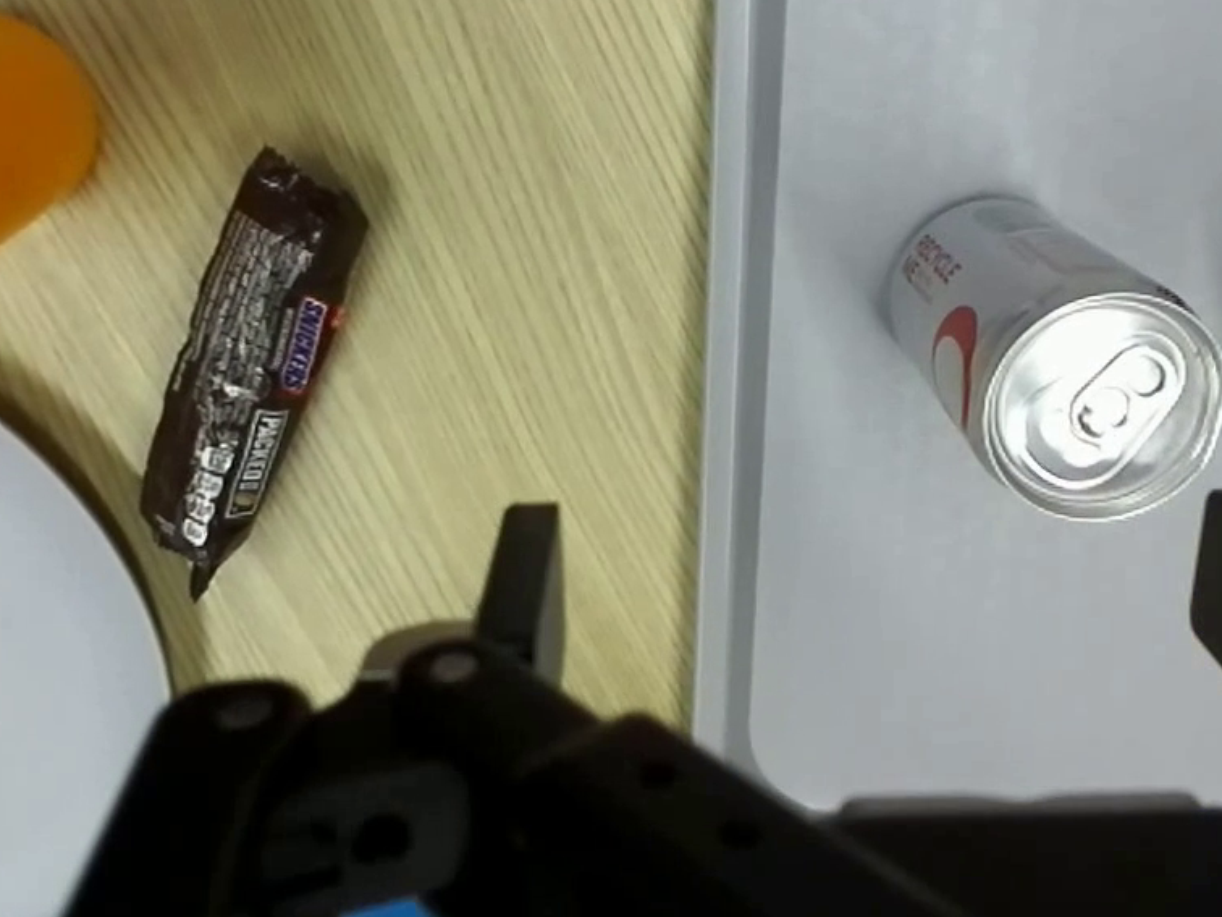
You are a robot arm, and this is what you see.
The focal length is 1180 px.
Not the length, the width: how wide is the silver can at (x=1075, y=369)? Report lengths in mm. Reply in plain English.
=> From the image, the width of the silver can at (x=1075, y=369) is estimated at 51 mm.
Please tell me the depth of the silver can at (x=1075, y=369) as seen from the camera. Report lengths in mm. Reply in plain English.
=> The distance between the lens and the silver can at (x=1075, y=369) is 256 mm.
